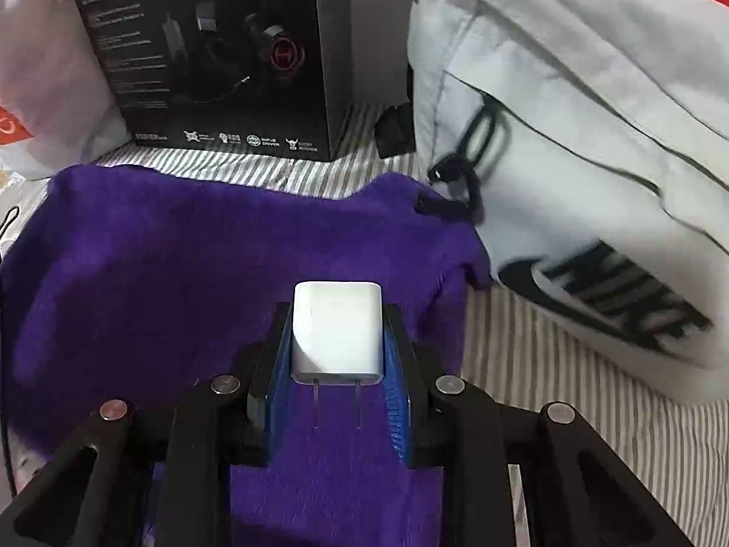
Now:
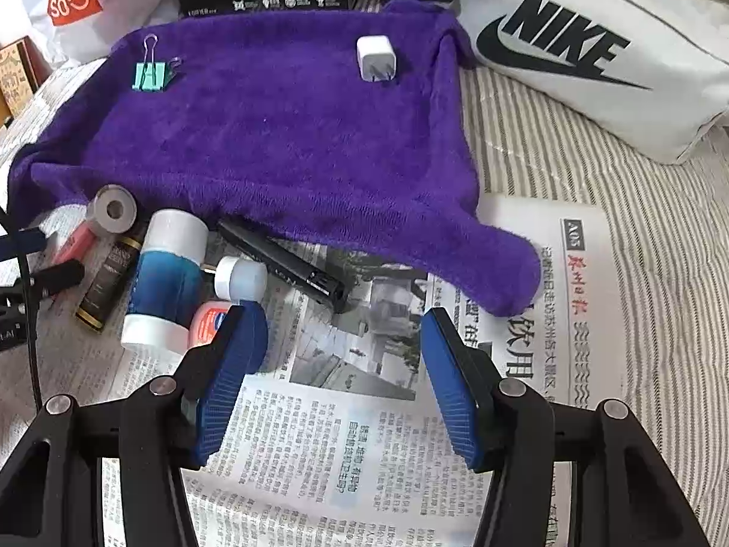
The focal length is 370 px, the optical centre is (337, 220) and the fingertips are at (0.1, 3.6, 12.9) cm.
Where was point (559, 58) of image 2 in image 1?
[610, 320]
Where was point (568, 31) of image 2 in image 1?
[635, 296]
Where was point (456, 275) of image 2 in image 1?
out of view
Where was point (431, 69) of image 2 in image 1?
[428, 314]
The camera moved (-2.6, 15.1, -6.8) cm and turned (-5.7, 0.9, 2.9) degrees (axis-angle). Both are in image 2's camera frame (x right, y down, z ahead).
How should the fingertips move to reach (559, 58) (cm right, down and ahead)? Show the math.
In image 1: (610, 320)
Lens distortion: too large to triangulate
Depth ≈ 22.1 cm
Right of the camera ≈ 16.6 cm
Down from the camera ≈ -12.2 cm
From the fingertips = (right, down, depth) − fingertips = (16.6, -12.2, 22.1) − (0.1, 3.6, 12.9) = (16.5, -15.8, 9.2) cm
If I closed now, would that point be between the fingertips? no
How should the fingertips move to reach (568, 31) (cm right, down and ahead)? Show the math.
In image 1: (635, 296)
Lens distortion: too large to triangulate
Depth ≈ 20.0 cm
Right of the camera ≈ 16.4 cm
Down from the camera ≈ -13.5 cm
From the fingertips = (right, down, depth) − fingertips = (16.4, -13.5, 20.0) − (0.1, 3.6, 12.9) = (16.3, -17.1, 7.1) cm
If I closed now, would that point be between the fingertips? no
